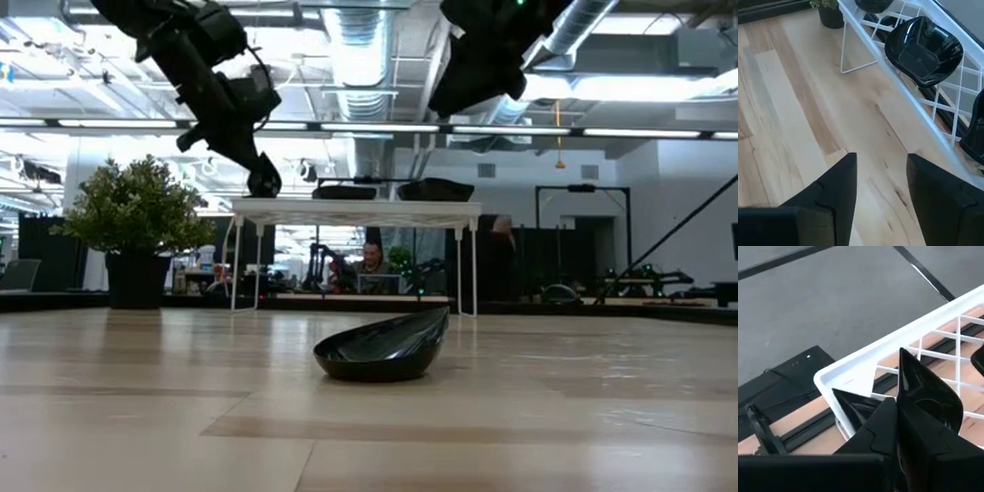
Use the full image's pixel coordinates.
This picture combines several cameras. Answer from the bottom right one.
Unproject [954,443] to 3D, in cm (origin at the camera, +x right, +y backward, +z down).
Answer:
(2.6, -6.2, 2.1)

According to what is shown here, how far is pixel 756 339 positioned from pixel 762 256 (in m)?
0.736

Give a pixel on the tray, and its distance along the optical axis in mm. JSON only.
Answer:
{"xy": [932, 332], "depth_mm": 218}

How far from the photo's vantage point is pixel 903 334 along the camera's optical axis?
216 millimetres

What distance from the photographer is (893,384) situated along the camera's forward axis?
35.7 centimetres

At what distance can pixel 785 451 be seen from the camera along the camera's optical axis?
0.964 ft

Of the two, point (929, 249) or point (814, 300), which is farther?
point (929, 249)

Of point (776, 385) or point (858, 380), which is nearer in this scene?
point (858, 380)

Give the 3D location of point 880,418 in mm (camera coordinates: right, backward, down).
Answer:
(7, -80, 17)

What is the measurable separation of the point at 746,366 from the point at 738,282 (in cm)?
67.2

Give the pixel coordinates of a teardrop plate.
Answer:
(921,393)

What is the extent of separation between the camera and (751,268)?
1675 mm

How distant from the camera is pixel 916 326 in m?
0.219

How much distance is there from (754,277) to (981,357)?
1.785 metres

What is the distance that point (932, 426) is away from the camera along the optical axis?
74mm

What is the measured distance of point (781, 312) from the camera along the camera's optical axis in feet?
4.929

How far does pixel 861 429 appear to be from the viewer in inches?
2.86

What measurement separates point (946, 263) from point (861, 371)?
1905 millimetres

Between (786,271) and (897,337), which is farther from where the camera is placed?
(786,271)
